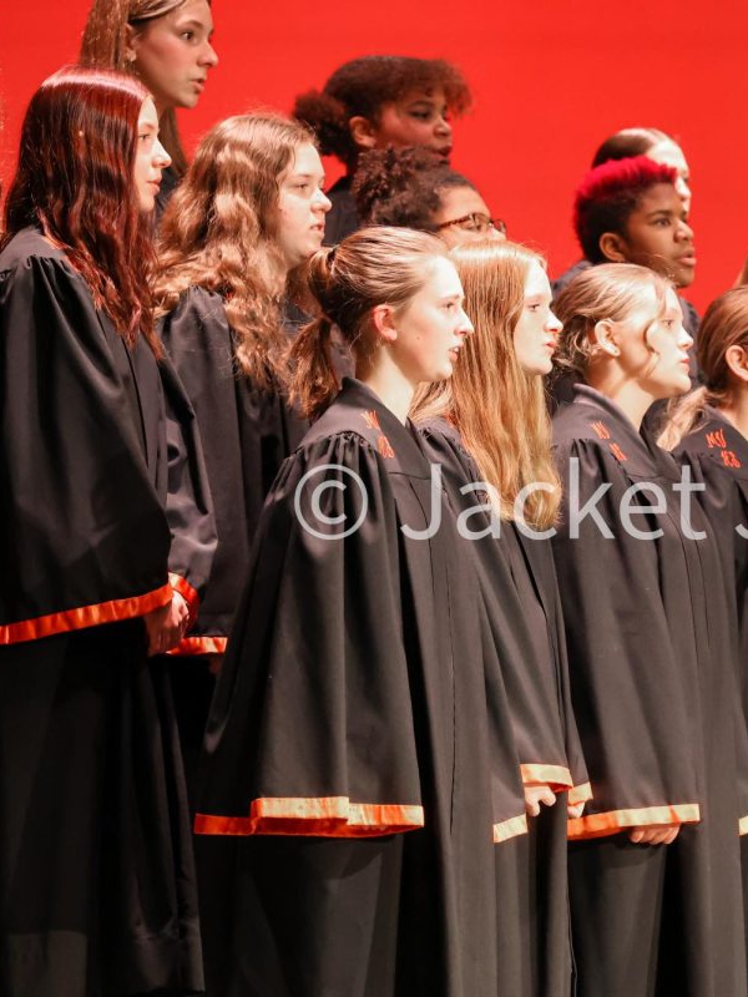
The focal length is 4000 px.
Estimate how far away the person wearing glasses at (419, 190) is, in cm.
889.1
